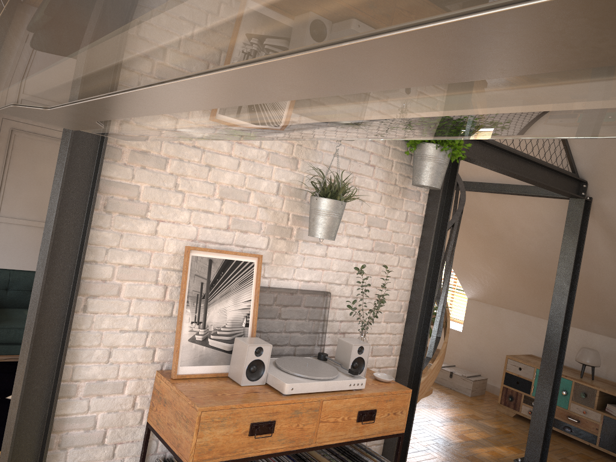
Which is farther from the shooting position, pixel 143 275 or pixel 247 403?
pixel 143 275

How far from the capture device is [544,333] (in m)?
6.38

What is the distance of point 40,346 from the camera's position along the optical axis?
6.83ft

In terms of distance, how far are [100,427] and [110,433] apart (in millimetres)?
59

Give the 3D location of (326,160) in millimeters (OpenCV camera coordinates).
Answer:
(104, -263, 2918)

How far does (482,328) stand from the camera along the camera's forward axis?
7017 mm

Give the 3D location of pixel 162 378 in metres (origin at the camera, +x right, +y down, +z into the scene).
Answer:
(-0.64, 0.75, 2.34)

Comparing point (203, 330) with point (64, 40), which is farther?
point (203, 330)

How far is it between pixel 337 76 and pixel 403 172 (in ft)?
10.2

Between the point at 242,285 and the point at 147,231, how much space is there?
0.53 meters

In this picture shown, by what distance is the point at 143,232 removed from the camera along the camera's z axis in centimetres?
233

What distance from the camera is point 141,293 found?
7.71ft

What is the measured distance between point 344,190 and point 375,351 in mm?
1182

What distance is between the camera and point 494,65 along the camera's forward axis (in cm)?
19

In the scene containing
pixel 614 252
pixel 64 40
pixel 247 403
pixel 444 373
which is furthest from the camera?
pixel 444 373

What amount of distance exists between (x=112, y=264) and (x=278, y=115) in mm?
2077

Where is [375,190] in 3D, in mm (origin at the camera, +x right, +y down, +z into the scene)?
(402, -103, 3168)

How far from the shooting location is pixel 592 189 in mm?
4578

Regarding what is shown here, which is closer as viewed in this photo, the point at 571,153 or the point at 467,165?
the point at 571,153

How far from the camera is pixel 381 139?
39 centimetres

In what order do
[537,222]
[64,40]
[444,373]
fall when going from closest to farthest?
[64,40] < [537,222] < [444,373]

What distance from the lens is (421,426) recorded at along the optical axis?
16.7 feet

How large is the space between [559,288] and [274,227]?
3.06 m
